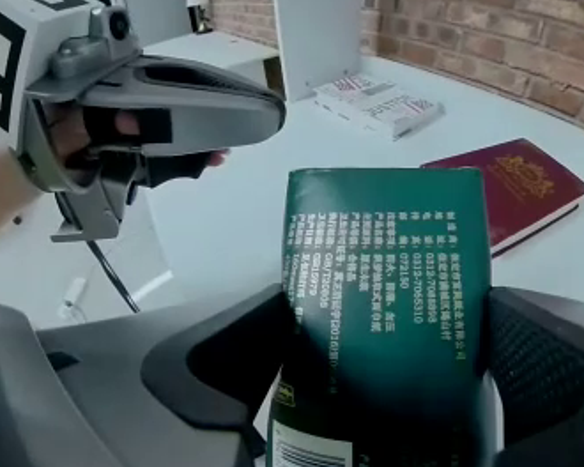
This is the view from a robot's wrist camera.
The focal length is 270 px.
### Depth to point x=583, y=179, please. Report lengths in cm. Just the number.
27.6

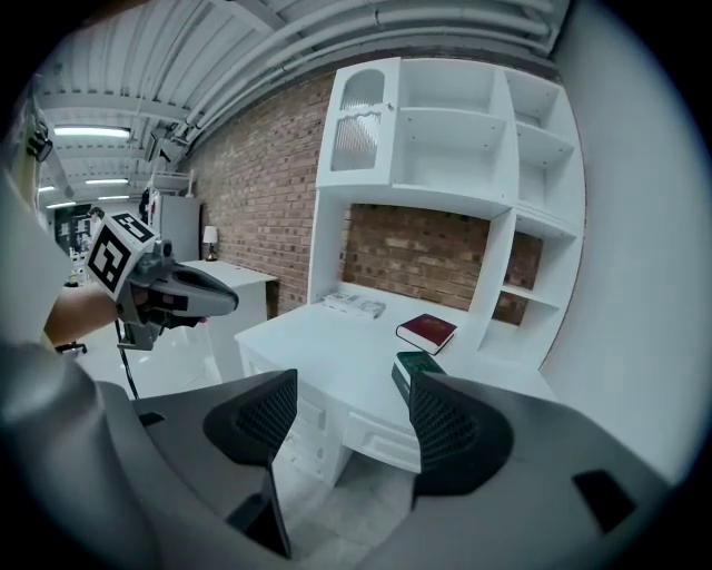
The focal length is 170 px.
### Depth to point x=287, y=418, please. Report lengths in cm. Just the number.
7.5

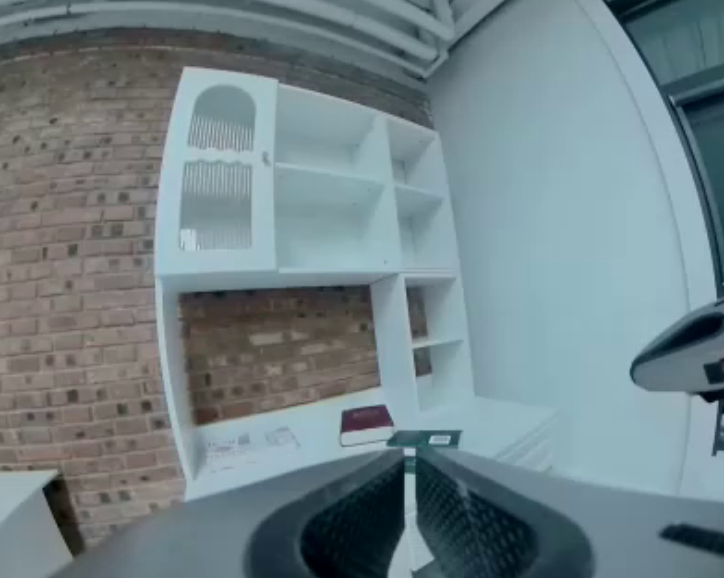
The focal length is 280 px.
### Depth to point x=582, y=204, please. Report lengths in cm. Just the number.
82.7

